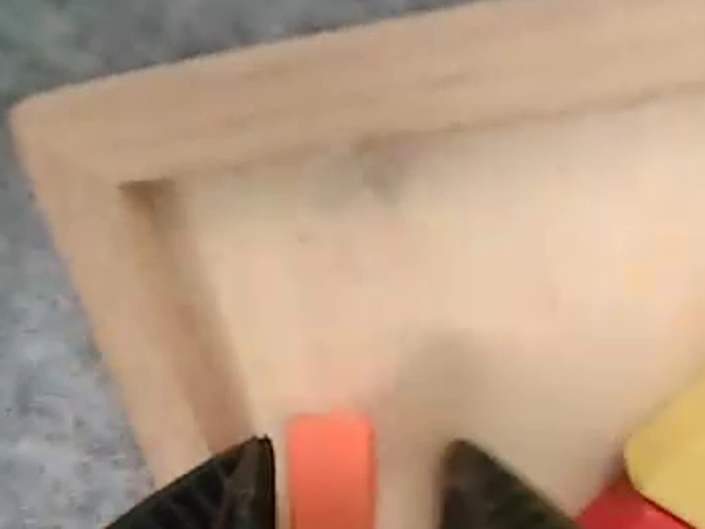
[INFO] nearer of the surface at x=408, y=491 and the square wooden tray at pixel x=496, y=41: the square wooden tray at pixel x=496, y=41
[INFO] distance camera to the surface at x=21, y=294: 4.9 in
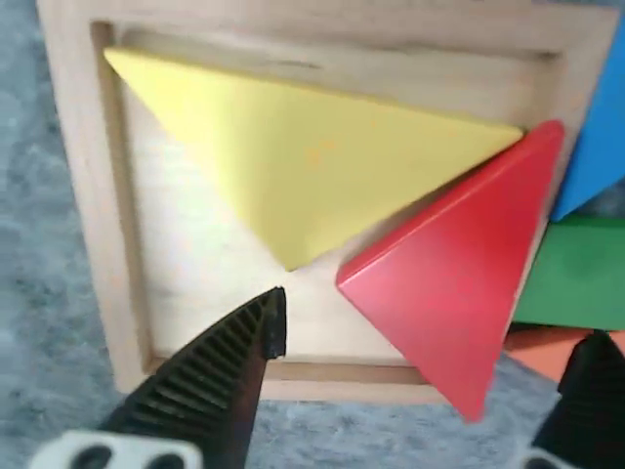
[INFO] distance camera to the red triangle at pixel x=448, y=292: 5.0 in
